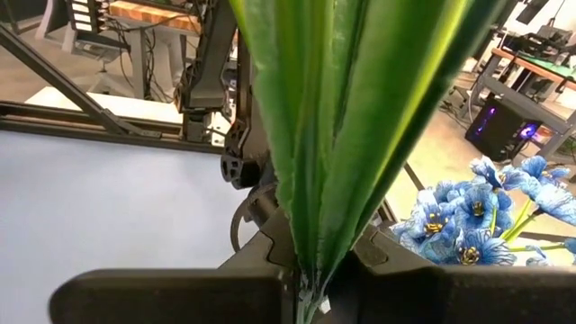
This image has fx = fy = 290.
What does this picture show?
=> It shows a close-up of green leaves at a gripper's jaws, with blue flowers to one side and a cluttered workspace behind.
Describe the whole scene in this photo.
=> A dark gripper holds long green leaves close to the camera, above a pale work surface. Blue flowers are at the right. Behind them is a room with desks, equipment and a computer case with purple lights.
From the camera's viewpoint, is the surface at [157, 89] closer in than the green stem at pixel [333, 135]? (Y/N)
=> N
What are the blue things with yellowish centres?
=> Blue flowers
